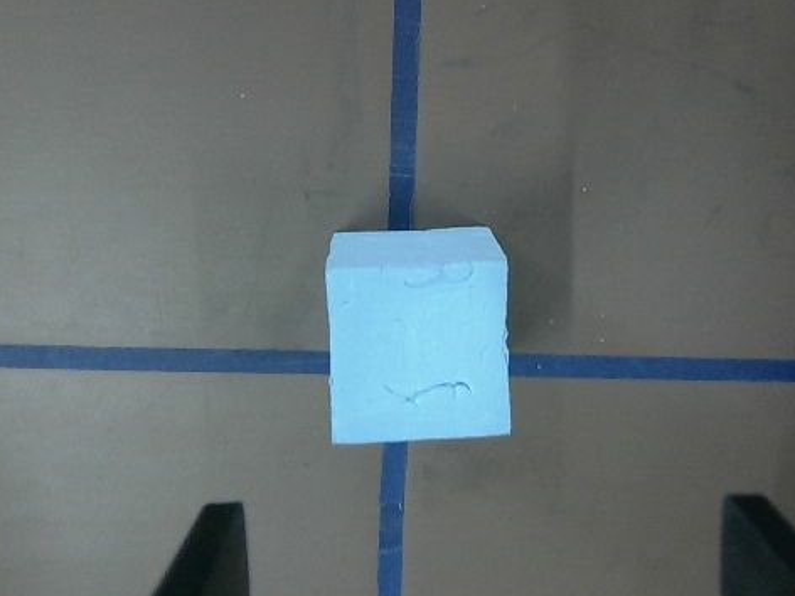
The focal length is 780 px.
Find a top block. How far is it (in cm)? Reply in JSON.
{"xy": [415, 297], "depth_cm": 25.1}
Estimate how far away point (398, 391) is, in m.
0.257
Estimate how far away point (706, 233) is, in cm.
31.0
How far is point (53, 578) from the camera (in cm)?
33.1
